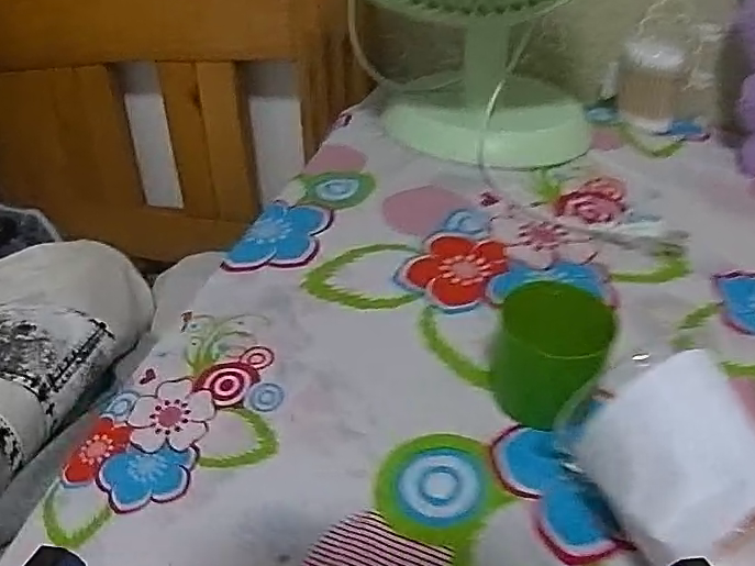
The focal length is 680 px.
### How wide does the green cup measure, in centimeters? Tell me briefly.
The breadth of the green cup is about 4.6 cm.

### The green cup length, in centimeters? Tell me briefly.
Taking its longest dimension, the green cup measures about 6.8 cm.

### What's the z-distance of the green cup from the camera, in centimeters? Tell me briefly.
Measured from the camera, the green cup is 29.8 cm away.

